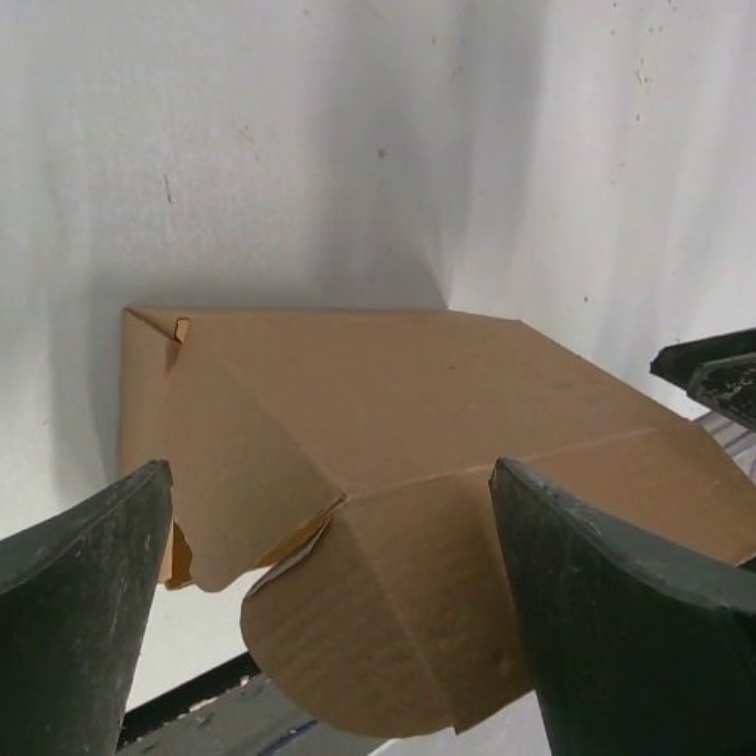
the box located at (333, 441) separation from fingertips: 0.5 cm
